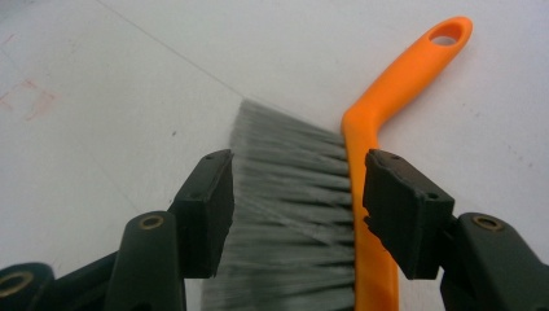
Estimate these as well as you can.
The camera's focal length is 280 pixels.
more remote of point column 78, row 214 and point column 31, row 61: Point column 31, row 61.
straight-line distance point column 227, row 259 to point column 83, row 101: 16.5 cm.
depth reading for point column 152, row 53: 21.9 cm.
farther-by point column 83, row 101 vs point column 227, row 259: 8.1 cm.
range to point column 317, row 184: 14.2 cm.
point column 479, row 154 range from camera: 14.5 cm.
